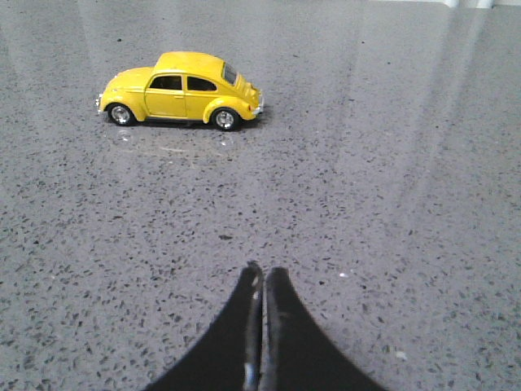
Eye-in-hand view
(1) If the end effector wanted to touch the yellow beetle, how should it shift along each of its own axes? Answer in cm.
Solution: Approximately 4.5 centimetres left, 4.2 centimetres up and 16.5 centimetres forward.
